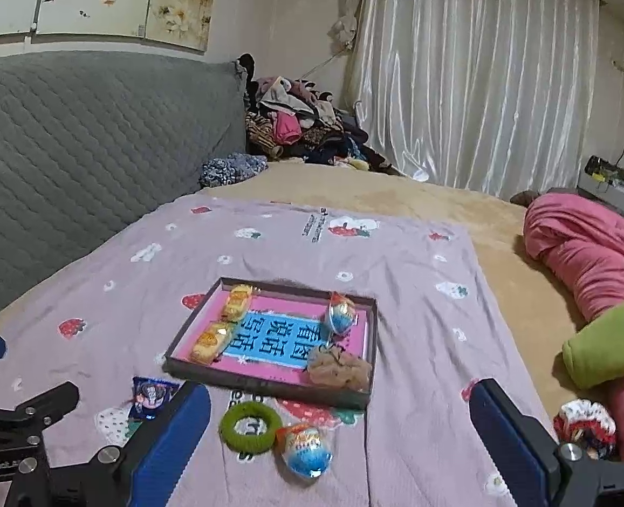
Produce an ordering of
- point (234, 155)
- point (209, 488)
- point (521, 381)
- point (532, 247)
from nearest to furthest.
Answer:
point (209, 488), point (521, 381), point (532, 247), point (234, 155)

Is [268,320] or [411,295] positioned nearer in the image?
[268,320]

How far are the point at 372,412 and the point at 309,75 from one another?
274.7cm

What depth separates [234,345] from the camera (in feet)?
1.68

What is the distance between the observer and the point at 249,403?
391 millimetres

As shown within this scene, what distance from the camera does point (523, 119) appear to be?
2264mm

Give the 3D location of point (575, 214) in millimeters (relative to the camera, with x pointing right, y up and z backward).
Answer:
(738, 135, -717)

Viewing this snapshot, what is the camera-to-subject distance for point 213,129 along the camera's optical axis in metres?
1.48

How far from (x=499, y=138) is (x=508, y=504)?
2841mm

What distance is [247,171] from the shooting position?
4.812 feet

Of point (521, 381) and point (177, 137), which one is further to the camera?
point (177, 137)

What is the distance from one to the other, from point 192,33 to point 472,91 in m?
2.11

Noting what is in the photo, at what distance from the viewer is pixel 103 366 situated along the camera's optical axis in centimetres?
42.7

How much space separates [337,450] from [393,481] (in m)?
0.08

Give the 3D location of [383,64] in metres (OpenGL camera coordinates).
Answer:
(0.527, 1.522, -2.289)

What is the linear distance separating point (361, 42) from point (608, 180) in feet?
7.95

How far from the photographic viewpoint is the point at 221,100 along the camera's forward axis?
1550mm

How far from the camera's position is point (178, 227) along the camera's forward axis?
88.2 centimetres

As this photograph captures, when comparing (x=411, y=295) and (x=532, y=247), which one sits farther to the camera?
(x=532, y=247)

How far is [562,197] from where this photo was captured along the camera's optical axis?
78.9 centimetres

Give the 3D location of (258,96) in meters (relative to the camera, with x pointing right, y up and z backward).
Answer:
(-0.371, 1.056, -2.028)

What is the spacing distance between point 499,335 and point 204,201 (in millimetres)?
958

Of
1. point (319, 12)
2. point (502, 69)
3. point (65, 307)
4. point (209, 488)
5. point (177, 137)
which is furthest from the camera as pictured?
point (319, 12)
